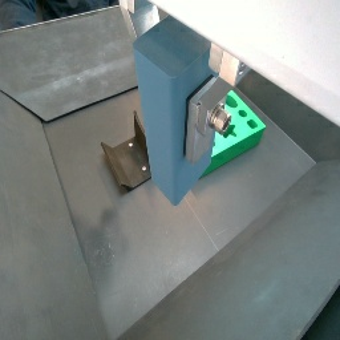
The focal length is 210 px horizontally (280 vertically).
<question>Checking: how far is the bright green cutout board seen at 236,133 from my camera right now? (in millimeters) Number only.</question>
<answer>565</answer>
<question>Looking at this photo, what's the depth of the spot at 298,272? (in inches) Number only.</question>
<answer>11.8</answer>
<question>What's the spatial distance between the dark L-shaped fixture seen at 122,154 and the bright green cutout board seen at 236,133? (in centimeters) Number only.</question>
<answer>31.4</answer>
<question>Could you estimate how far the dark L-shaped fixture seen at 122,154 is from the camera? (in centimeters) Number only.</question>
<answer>56.1</answer>
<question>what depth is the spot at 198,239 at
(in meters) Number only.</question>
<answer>0.460</answer>
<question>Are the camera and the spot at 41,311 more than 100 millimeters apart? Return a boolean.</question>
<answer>true</answer>
